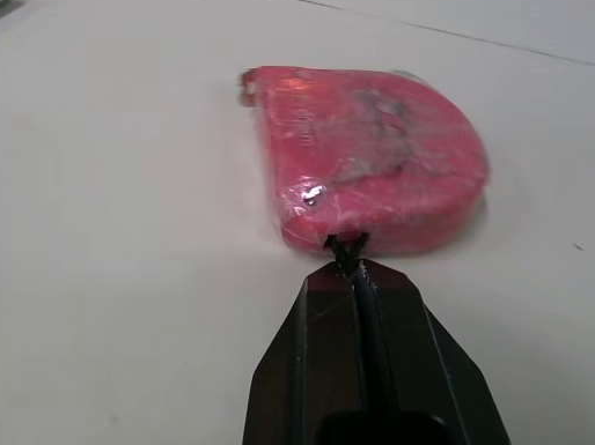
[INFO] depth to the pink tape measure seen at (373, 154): 10.8 centimetres
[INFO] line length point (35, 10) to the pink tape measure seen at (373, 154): 14.8 centimetres
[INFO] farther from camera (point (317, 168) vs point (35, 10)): point (35, 10)
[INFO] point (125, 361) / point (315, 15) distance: 17.3 centimetres
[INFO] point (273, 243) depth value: 10.7 centimetres
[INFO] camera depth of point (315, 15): 20.4 centimetres
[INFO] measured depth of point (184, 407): 8.2 centimetres
